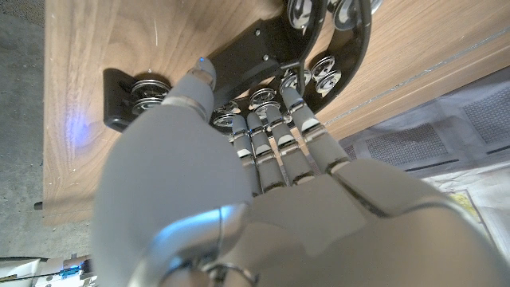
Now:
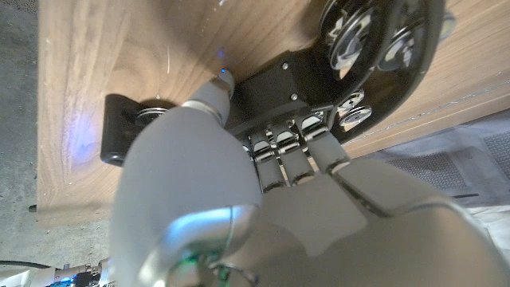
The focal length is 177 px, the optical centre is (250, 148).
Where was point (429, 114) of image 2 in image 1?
[407, 84]
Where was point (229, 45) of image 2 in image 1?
[208, 15]
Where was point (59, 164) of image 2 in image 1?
[63, 147]
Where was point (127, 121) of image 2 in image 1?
[125, 92]
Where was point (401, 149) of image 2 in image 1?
[388, 124]
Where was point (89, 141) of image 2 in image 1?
[90, 120]
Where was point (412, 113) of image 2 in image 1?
[390, 84]
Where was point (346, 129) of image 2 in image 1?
[323, 95]
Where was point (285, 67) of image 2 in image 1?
[258, 33]
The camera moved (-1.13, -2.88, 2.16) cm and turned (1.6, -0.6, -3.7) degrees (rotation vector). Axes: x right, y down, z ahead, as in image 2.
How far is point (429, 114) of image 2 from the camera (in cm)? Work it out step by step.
Match in image 1: (407, 84)
Lens distortion: small, but non-square pixels can throw off triangulation
Depth by eye ≈ 34.1 cm
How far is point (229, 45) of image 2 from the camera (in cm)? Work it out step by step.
Match in image 1: (208, 15)
Lens distortion: small, but non-square pixels can throw off triangulation
Depth by eye ≈ 11.5 cm
